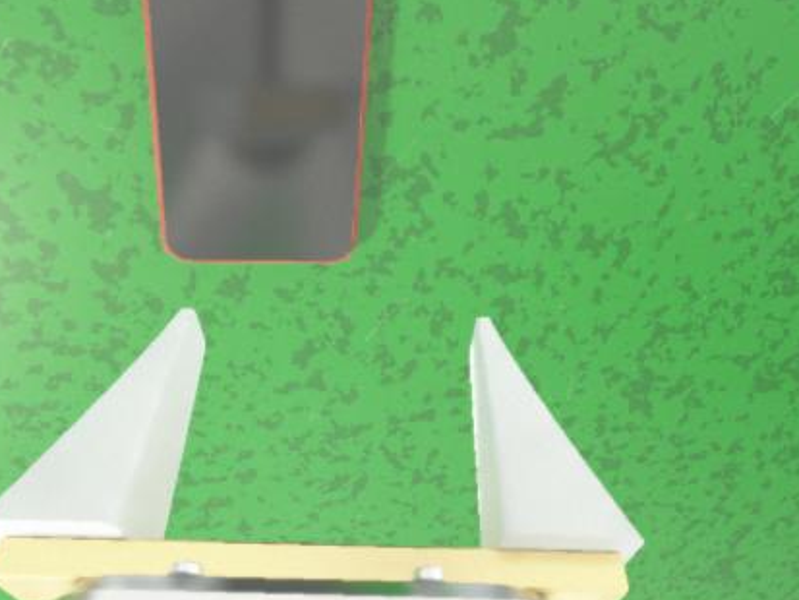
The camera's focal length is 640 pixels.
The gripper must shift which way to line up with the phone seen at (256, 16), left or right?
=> Left
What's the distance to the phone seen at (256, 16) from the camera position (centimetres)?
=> 19.7 centimetres
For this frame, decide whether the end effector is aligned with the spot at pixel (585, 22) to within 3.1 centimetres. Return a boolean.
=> False
